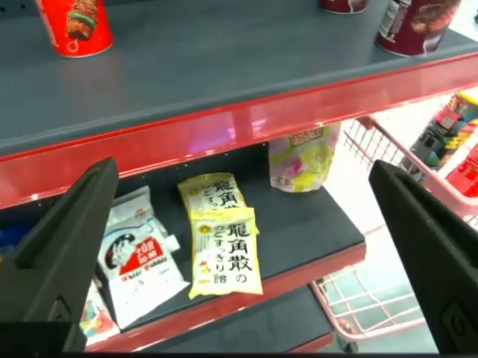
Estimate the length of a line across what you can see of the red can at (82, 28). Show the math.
Actual span ≈ 6.5 cm
Endpoints: (46, 28), (109, 28)
Apparent span = 109 − 46 = 63 px
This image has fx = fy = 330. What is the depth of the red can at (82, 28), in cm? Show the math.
Depth = focal length × actual span / apparent span = 330 × 6.5 / 63 = 34.0 cm
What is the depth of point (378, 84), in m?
0.340
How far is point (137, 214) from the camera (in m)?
0.659
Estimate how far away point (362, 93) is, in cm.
33.7
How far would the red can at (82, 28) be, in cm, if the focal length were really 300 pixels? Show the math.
Depth = focal length × actual span / apparent span = 300 × 6.5 / 63 = 31.0 cm
